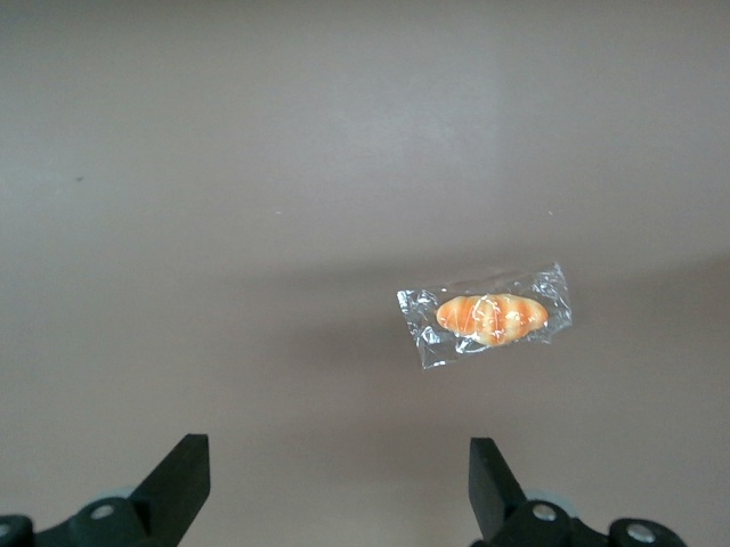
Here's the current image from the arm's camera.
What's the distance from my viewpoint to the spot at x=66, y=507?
I'd estimate 64.9 centimetres.
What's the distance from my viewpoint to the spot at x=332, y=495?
I'd estimate 61.9 centimetres.
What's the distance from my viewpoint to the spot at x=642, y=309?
I'd estimate 54.8 centimetres.
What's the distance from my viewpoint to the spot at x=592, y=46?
I'd estimate 49.4 centimetres.
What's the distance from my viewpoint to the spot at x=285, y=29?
I'd estimate 51.0 centimetres.
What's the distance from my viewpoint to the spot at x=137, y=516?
I'd estimate 10.6 centimetres.
